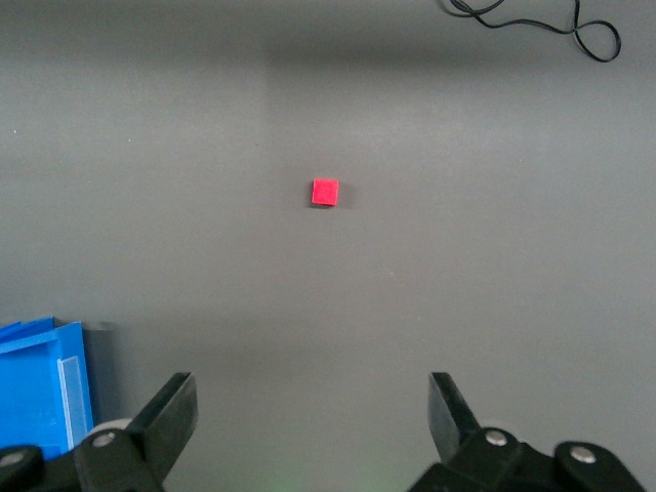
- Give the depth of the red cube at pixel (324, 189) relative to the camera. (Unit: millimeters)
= 590
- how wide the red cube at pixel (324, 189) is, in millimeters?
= 37
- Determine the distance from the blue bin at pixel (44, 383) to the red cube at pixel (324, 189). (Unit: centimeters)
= 55.8
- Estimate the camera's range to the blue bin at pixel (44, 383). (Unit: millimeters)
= 644
